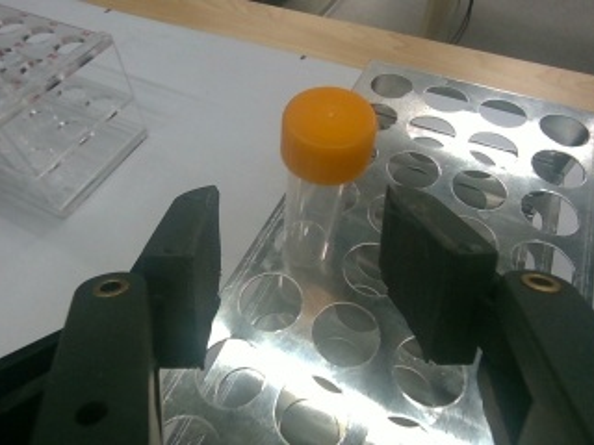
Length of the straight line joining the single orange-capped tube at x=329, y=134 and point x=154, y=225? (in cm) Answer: 16.7 cm
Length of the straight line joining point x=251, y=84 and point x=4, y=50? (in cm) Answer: 15.7 cm
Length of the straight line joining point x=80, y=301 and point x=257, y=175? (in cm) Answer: 19.0 cm
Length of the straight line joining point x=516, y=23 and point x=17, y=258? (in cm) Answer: 198.7 cm
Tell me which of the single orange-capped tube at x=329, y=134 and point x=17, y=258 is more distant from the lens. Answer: point x=17, y=258
